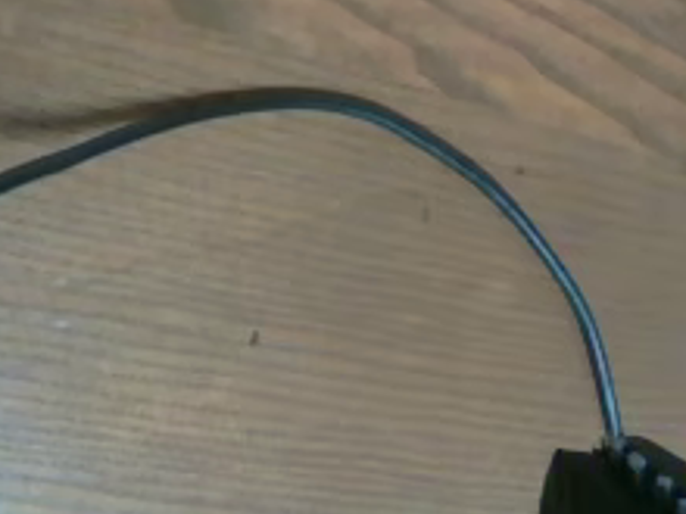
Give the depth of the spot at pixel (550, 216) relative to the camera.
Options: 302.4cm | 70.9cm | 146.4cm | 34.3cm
34.3cm
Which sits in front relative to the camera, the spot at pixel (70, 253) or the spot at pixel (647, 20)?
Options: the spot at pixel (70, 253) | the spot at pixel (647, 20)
the spot at pixel (70, 253)
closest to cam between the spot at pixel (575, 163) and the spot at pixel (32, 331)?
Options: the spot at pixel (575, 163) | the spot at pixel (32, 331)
the spot at pixel (32, 331)
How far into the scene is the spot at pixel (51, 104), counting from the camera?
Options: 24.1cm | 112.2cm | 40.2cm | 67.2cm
24.1cm
